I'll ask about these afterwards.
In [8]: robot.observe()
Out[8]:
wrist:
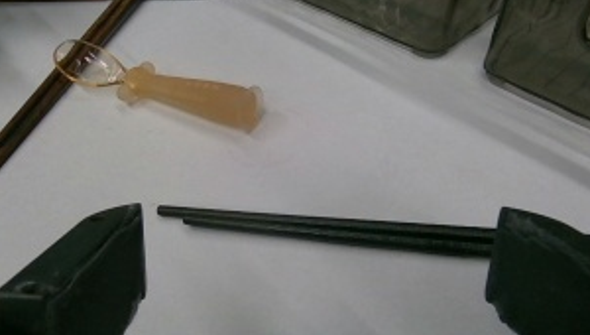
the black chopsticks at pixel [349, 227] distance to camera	6 inches
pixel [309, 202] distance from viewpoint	7 inches
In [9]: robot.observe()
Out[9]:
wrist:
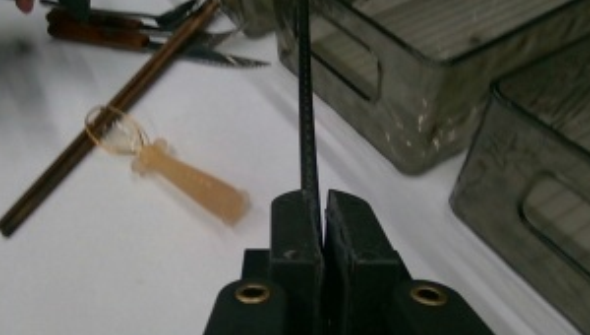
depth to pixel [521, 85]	7 inches
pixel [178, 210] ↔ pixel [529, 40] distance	8 inches
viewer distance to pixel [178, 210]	9 inches
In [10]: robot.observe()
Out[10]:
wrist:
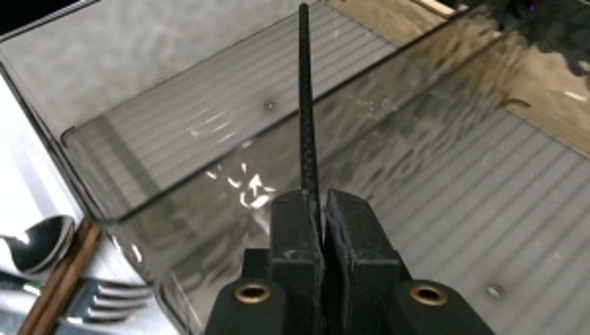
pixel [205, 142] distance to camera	11 inches
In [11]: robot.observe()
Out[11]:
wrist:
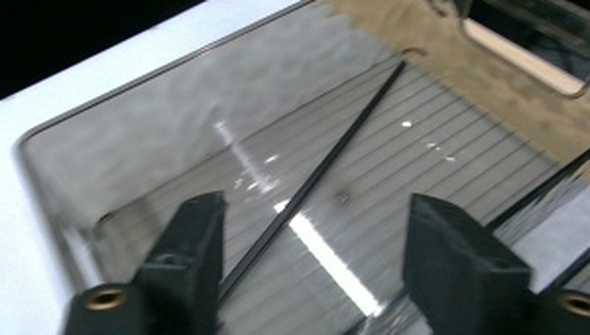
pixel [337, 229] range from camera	9 inches
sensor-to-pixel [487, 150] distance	10 inches
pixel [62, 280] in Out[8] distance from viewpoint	2 inches
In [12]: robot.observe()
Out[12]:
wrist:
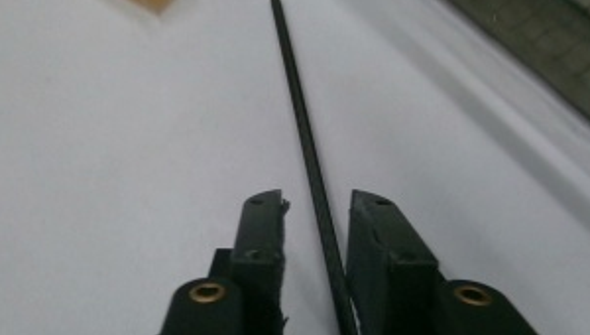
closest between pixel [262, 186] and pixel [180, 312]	pixel [180, 312]
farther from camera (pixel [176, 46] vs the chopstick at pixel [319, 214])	pixel [176, 46]
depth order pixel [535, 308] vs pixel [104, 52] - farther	pixel [104, 52]
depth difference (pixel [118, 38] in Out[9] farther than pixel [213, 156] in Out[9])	3 inches
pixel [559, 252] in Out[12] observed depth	5 inches
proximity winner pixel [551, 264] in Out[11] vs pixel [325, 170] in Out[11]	pixel [551, 264] in Out[11]
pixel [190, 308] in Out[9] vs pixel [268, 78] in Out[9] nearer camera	pixel [190, 308] in Out[9]
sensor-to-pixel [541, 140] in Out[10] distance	11 inches
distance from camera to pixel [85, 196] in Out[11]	9 inches
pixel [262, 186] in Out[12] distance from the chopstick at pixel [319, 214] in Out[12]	1 inch
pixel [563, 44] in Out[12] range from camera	6 inches
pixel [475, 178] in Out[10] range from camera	10 inches
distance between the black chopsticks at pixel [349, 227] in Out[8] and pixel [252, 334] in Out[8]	2 inches
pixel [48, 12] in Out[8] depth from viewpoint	12 inches
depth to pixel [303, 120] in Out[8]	8 inches
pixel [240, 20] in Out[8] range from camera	11 inches
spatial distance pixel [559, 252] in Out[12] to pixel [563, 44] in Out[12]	3 inches
